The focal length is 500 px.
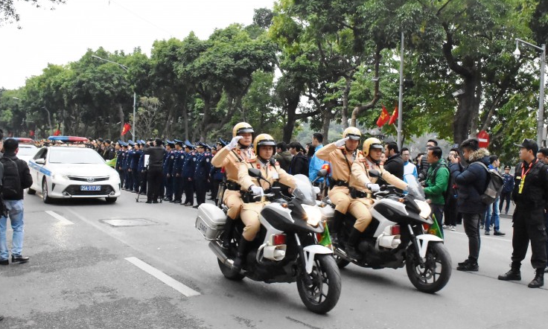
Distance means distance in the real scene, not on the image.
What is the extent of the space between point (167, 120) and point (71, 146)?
27.1 meters

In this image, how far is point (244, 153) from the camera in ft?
19.6

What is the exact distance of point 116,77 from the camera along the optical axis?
4683 cm

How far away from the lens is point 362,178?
6255mm

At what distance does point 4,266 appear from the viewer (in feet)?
21.6

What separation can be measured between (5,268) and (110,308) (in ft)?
7.92

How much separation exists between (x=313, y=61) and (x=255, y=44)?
3876 mm

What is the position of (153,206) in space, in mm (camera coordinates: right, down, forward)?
(-3249, 1129, 13465)

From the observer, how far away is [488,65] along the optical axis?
22319 millimetres

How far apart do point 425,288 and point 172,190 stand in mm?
10658

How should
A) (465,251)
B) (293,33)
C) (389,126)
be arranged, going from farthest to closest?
1. (389,126)
2. (293,33)
3. (465,251)

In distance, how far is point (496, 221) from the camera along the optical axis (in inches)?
447

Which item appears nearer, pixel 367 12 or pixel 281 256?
pixel 281 256

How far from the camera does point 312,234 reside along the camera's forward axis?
5.04 m

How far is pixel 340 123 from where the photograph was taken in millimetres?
36948

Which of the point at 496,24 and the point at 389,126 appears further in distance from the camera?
the point at 389,126

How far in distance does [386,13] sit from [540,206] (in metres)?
14.2

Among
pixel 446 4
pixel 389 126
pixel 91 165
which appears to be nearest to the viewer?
pixel 91 165

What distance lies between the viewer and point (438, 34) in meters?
18.4

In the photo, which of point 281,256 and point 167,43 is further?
point 167,43

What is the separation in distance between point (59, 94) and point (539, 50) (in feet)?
158

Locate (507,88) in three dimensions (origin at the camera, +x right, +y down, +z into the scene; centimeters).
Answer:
(1212, -396, 2589)

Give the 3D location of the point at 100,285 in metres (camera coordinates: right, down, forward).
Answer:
(-1.98, 1.39, 5.76)
